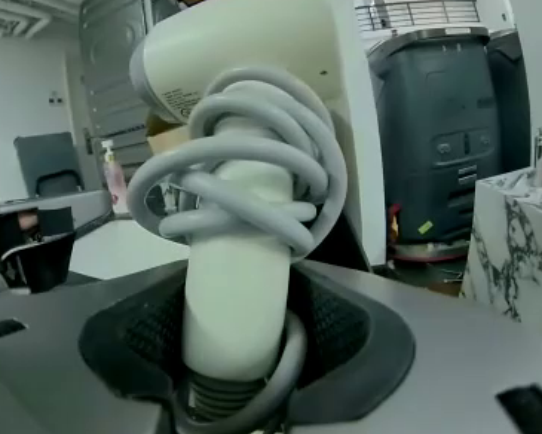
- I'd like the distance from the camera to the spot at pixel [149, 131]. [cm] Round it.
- 64 centimeters
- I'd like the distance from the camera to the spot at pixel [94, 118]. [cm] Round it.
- 90 centimeters
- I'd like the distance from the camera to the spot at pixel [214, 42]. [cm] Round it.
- 9 centimeters
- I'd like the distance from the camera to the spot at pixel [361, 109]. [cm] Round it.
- 71 centimeters
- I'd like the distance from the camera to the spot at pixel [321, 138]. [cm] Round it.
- 9 centimeters
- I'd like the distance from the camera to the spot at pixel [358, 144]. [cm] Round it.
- 76 centimeters
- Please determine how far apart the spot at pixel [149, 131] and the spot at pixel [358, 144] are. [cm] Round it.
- 74 centimeters
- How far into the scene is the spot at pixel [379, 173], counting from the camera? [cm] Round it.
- 79 centimeters
